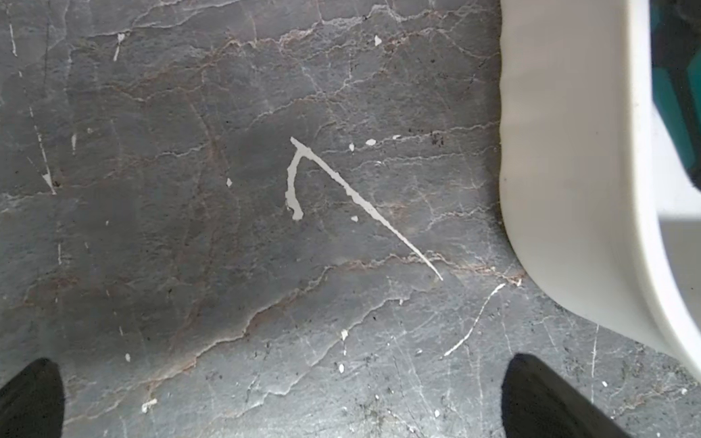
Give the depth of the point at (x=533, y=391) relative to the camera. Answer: approximately 97 millimeters
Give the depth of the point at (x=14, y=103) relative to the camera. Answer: approximately 120 millimeters
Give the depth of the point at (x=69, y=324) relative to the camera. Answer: approximately 129 millimeters
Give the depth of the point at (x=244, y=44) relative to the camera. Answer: approximately 144 millimeters
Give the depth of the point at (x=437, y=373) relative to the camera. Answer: approximately 172 millimeters
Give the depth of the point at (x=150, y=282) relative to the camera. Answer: approximately 137 millimeters
